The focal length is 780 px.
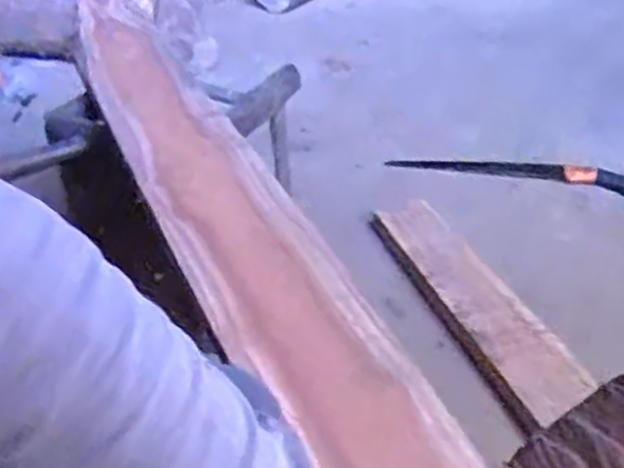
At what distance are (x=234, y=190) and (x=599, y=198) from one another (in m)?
0.90

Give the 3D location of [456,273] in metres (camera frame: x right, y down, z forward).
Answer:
(0.238, 0.066, 1.289)

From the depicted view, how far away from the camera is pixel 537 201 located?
4.898 ft

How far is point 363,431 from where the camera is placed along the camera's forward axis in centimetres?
57.2

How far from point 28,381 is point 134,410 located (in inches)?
1.81

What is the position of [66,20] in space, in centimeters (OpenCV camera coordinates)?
(-66.7, -58.0, 209.0)

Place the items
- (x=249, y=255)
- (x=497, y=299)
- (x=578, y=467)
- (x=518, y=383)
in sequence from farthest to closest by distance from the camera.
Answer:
(x=497, y=299) → (x=518, y=383) → (x=249, y=255) → (x=578, y=467)

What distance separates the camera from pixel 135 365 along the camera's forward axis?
1.110 feet

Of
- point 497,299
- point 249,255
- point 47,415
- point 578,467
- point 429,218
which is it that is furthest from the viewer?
point 429,218

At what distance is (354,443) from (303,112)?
125.6cm

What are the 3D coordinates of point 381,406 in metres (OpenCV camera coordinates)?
(0.052, 0.128, 0.582)

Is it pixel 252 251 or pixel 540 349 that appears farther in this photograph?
pixel 540 349

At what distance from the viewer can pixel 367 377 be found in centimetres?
60.4

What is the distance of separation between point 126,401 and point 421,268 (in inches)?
40.04

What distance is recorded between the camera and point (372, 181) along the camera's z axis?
160.7cm

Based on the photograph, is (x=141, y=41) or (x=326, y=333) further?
(x=141, y=41)

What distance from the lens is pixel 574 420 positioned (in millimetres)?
649

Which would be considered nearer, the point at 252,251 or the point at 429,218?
the point at 252,251

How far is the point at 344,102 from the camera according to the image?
1704mm

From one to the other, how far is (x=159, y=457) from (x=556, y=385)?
82.7 centimetres

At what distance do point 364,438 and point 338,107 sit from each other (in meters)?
1.20

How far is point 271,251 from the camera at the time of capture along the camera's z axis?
0.73 meters

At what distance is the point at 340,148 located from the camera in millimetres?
1642
